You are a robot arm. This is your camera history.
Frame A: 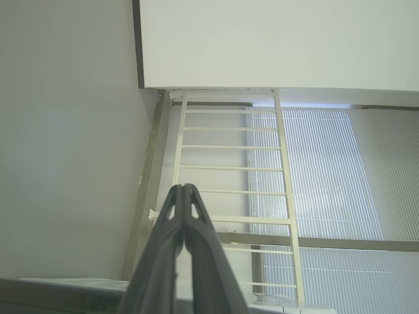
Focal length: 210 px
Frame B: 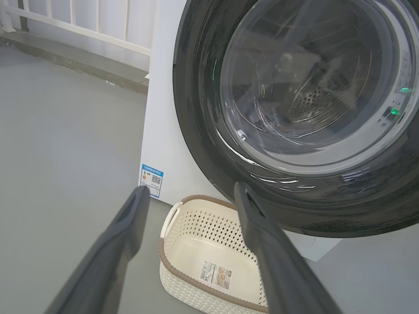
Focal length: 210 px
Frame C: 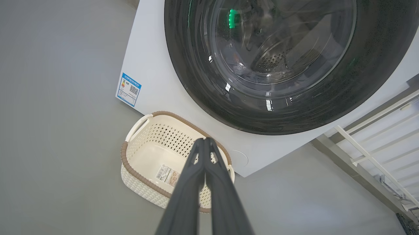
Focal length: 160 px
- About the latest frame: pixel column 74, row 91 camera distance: 497 millimetres
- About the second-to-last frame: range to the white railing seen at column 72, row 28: 1108 millimetres
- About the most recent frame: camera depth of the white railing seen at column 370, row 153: 1379 millimetres
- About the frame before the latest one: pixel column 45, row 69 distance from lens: 1136 millimetres
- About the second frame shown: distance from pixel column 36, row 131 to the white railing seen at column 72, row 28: 746 millimetres
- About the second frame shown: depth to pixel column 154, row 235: 567 millimetres
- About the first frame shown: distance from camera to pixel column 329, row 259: 1093 millimetres
